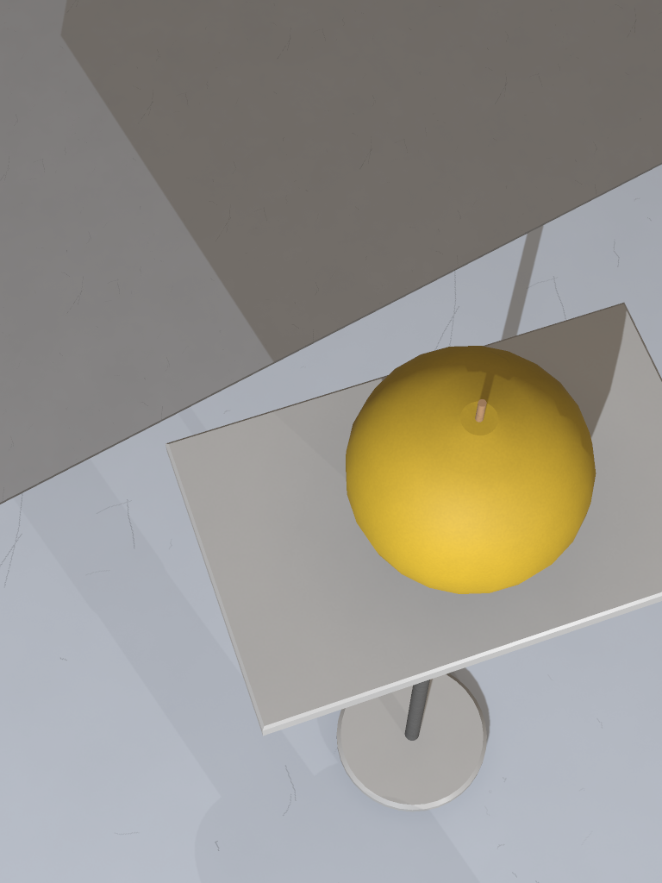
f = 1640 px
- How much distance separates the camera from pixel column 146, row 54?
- roughly 191.0cm
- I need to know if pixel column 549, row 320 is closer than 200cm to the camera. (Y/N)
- Y
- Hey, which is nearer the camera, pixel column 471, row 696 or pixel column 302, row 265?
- pixel column 471, row 696
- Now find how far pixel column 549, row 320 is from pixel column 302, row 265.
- roughly 88.1cm
